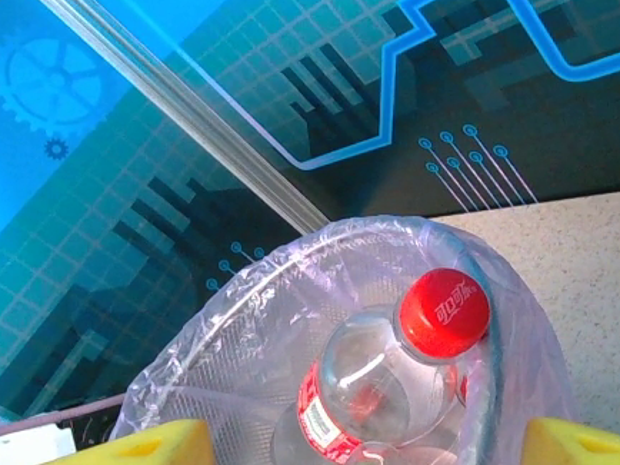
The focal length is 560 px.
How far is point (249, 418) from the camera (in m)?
0.367
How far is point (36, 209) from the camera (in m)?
0.743
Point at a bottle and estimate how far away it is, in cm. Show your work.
Location: (382, 379)
Endpoints: (363, 310), (430, 428)
Apparent span = √((430 - 363)² + (428 - 310)²) = 136 px
Actual span ≈ 5.8 cm
Distance from the camera = focal length · actual span / apparent span = 560 · 5.8 / 136 = 23.9 cm
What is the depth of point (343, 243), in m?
0.341
